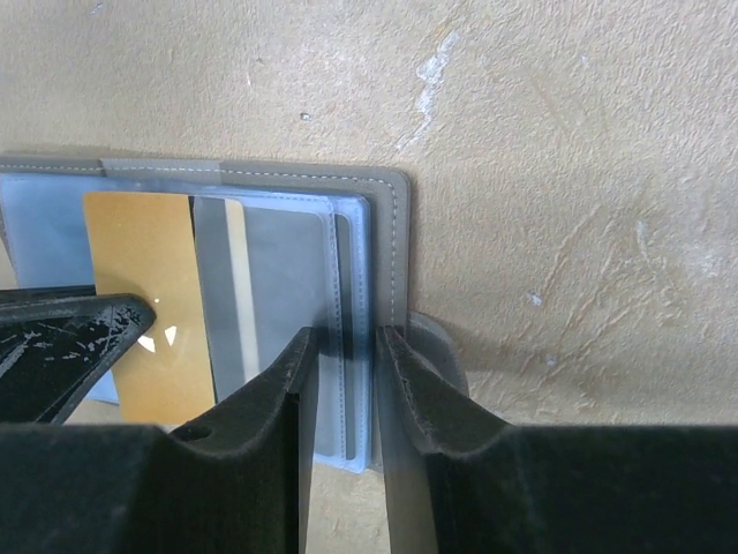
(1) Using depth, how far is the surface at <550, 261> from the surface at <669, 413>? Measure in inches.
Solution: 2.1
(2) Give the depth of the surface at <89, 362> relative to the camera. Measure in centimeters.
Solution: 15.1
